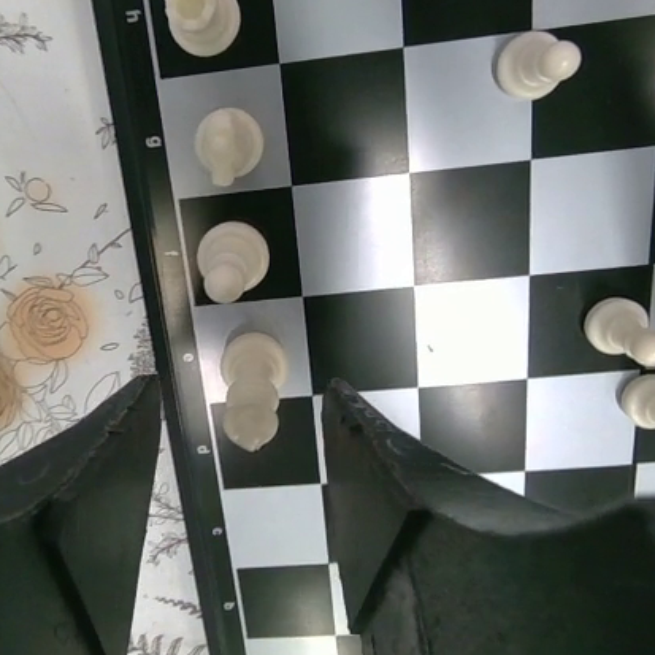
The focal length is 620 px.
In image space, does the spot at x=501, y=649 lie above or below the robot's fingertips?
below
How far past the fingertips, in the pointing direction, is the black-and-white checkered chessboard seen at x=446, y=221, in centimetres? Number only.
4.6
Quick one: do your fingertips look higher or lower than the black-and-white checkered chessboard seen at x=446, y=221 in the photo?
lower
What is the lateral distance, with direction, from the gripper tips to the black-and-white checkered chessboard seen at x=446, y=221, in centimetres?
right: 5.6
